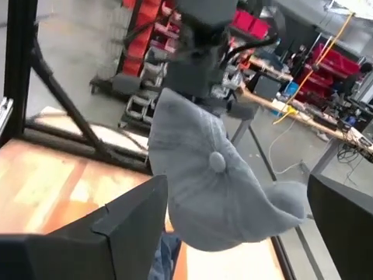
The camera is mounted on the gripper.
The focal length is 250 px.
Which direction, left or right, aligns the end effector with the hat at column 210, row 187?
Left
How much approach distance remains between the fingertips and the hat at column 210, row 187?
8.5 centimeters
